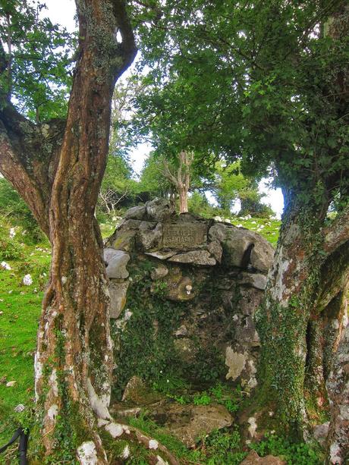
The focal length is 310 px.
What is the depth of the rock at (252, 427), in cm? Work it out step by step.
Edges: (251, 416), (253, 437)
Actual size ≈ 36.2 cm
Apparent size = √((253 − 251)² + (437 − 416)²) = 21 px
Distance from the camera = focal length × actual size / apparent size = 310 × 36.2 / 21 = 534.4 cm
